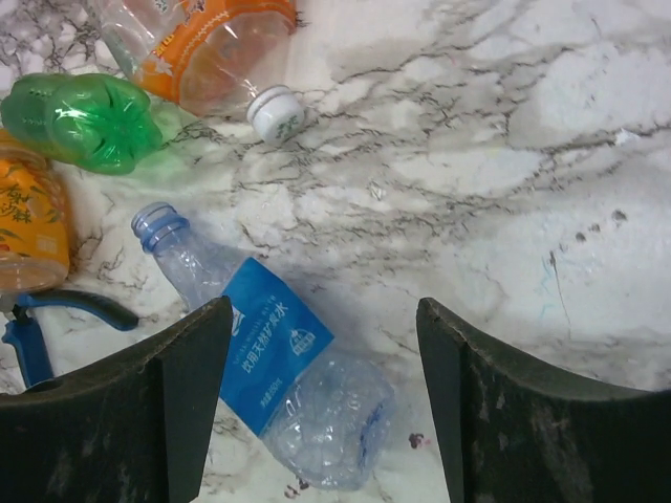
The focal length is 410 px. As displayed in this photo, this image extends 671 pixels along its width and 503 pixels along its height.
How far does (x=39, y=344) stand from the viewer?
33.2cm

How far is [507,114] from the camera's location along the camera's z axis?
0.212m

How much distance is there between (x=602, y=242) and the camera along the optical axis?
0.196 m

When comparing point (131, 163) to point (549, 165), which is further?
point (131, 163)

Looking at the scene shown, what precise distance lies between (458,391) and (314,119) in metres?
0.198

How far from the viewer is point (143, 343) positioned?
4.11 inches

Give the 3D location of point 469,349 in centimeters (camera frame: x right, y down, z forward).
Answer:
(3.0, 2.2, 9.5)

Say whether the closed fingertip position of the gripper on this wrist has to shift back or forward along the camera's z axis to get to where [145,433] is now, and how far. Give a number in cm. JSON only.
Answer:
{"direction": "back", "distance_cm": 6.4}

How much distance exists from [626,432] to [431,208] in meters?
0.187

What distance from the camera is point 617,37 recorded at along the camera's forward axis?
0.639 feet

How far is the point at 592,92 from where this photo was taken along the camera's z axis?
0.649 feet

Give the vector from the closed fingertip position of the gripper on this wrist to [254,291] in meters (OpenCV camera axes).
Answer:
(-0.038, 0.000, 0.064)

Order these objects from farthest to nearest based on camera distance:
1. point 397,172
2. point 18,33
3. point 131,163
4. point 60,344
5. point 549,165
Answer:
1. point 18,33
2. point 60,344
3. point 131,163
4. point 397,172
5. point 549,165

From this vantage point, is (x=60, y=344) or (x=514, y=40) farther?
(x=60, y=344)

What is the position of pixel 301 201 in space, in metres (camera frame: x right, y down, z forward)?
(-0.023, -0.033, 0.254)

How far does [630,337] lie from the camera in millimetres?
191

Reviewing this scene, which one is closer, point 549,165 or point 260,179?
point 549,165

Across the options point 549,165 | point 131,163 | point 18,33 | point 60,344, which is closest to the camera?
point 549,165

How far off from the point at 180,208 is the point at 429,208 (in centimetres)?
17.2

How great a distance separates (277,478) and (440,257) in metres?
0.172

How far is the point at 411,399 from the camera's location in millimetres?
228

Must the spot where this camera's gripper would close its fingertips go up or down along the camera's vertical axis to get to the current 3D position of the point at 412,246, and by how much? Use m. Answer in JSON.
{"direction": "up", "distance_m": 0.024}

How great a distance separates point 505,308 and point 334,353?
3.83 inches

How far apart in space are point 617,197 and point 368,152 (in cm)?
12.8

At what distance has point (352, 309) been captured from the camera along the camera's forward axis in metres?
0.241

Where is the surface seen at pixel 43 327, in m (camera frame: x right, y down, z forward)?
(-0.246, 0.061, 0.338)

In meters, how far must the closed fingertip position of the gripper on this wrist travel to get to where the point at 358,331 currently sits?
0.096
